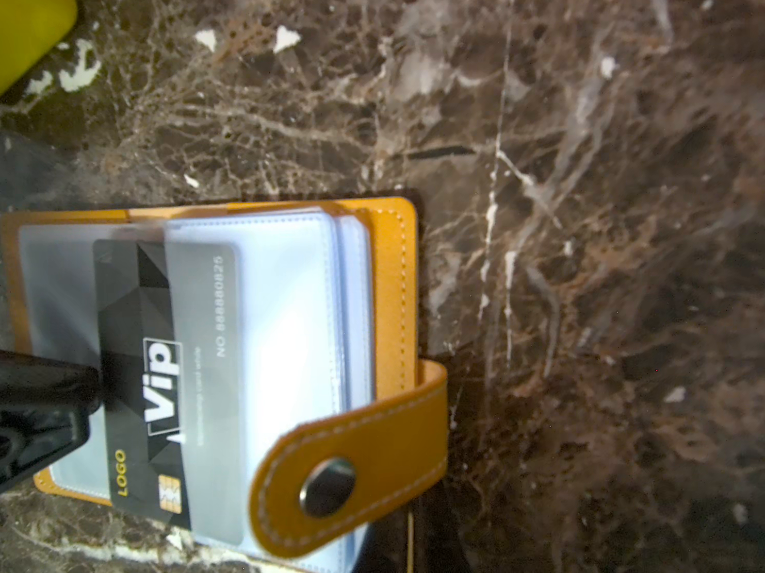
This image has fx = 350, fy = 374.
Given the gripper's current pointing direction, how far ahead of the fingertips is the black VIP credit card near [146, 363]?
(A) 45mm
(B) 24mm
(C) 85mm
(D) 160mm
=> B
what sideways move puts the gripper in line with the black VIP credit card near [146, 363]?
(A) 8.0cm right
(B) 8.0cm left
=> B
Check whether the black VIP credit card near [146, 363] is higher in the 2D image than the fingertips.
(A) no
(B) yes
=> B
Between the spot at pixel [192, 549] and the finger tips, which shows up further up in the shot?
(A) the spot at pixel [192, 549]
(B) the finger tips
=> B
